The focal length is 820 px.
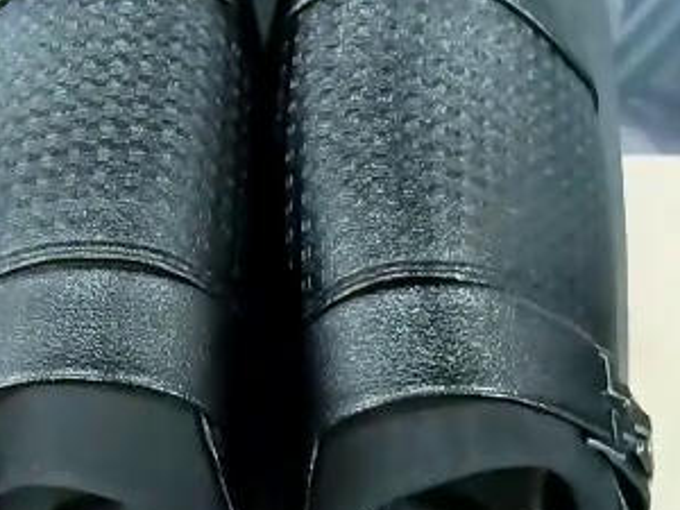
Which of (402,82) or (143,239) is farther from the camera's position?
(402,82)

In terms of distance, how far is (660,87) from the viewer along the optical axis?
4.123 ft

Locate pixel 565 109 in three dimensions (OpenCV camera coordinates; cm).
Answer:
(4.9, -3.2, 17.2)

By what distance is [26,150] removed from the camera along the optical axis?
14.7 centimetres

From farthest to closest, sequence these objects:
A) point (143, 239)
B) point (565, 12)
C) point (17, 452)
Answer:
point (565, 12), point (143, 239), point (17, 452)

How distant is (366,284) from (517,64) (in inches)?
2.43

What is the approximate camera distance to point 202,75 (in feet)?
0.543

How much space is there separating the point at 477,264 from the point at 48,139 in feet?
0.272

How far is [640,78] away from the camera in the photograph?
1223 millimetres

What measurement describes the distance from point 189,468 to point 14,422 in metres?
0.028

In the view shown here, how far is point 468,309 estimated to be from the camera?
5.55 inches

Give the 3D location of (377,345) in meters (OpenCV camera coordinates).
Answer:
(0.006, 0.015, 0.139)

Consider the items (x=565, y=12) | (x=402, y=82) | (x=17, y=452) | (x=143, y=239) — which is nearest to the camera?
(x=17, y=452)

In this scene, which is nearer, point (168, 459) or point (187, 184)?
point (168, 459)

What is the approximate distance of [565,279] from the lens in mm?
152

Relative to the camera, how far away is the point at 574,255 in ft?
0.512

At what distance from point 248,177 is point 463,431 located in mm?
71

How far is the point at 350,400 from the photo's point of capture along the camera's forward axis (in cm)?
13.6

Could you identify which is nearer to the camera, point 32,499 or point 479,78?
point 32,499

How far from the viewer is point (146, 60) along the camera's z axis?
160 millimetres

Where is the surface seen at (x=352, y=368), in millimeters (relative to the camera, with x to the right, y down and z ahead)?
(2, 19, 139)

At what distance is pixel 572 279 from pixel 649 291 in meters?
0.197

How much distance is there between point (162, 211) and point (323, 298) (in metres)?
0.033
